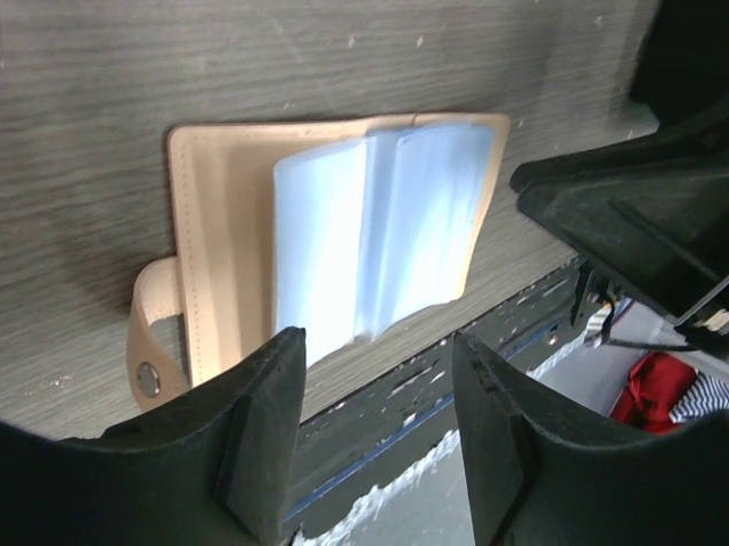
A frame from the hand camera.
- For this photo, is the surface at 467,208 or the surface at 13,206 closer to the camera? Tell me briefly.
- The surface at 13,206, by the look of it.
- For this photo, is the surface at 312,466 or the surface at 66,165 closer to the camera? Tell me briefly.
- The surface at 66,165, by the look of it.
- For this photo, is the surface at 37,395 or the surface at 181,349 closer to the camera? Tell me briefly.
- The surface at 37,395, by the look of it.
